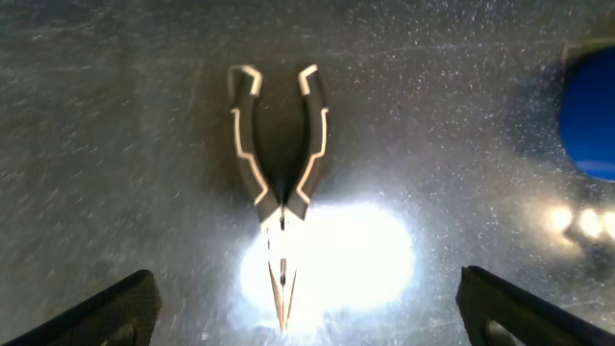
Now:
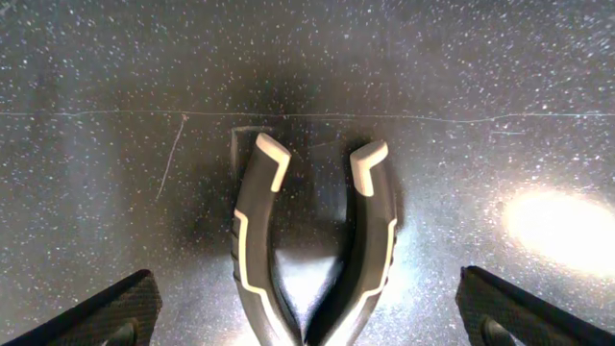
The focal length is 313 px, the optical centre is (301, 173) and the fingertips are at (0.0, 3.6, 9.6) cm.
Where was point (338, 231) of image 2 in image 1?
[297, 128]
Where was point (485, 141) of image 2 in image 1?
[382, 66]
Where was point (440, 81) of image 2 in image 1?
[348, 31]
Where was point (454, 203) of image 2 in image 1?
[368, 107]
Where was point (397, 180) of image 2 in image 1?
[329, 92]
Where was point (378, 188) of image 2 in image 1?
[312, 89]
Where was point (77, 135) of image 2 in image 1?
[141, 78]
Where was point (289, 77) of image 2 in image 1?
[258, 35]
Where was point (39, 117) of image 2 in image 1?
[121, 68]
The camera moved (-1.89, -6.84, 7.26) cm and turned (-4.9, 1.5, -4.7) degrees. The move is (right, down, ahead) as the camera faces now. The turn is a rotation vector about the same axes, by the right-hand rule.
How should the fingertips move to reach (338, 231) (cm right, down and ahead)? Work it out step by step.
In image 1: (297, 128)
Lens distortion: small
Without the rotation = (297, 128) rotated by (4.9, -1.5, 4.7) degrees = (294, 100)
Disparity in y = 100 − 231 = -131 px
Pixels from centre = 100 − 173 = -73 px
Depth = (focal length × move down − pixels from centre × move ahead) ÷ disparity = (313 × (-6.84) − (-73) × 7.26) ÷ (-131) = (-2140.92 − (-529.98)) ÷ (-131) = -1610.94 ÷ (-131) = 12.3 cm
Right of the camera = (x − centre x) × depth ÷ focal length = (338 − 301) × 12.3 ÷ 313 = 1.5 cm
Down from the camera = (y − centre y) × depth ÷ focal length = (231 − 173) × 12.3 ÷ 313 = 2.3 cm
From the fingertips = (right, down, depth) − fingertips = (1.5, 2.3, 12.3) − (0.0, 3.6, 9.6) = (1.5, -1.3, 2.7) cm
Between the fingers? no
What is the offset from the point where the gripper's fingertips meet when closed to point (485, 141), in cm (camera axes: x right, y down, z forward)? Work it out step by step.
In image 1: (382, 66)
Lens distortion: small
Without the rotation = (382, 66) rotated by (4.9, -1.5, 4.7) degrees = (386, 43)
Disparity in x = 386 − 485 = -99 px
Pixels from centre = 386 − 301 = 85 px
Depth = (focal length × move right − pixels from centre × move ahead) ÷ disparity = (313 × (-1.89) − 85 × 7.26) ÷ (-99) = (-591.57 − 617.1) ÷ (-99) = -1208.67 ÷ (-99) = 12.2 cm
Right of the camera = (x − centre x) × depth ÷ focal length = (485 − 301) × 12.2 ÷ 313 = 7.2 cm
Down from the camera = (y − centre y) × depth ÷ focal length = (141 − 173) × 12.2 ÷ 313 = -1.2 cm
From the fingertips = (right, down, depth) − fingertips = (7.2, -1.2, 12.2) − (0.0, 3.6, 9.6) = (7.2, -4.8, 2.6) cm
Between the fingers? no
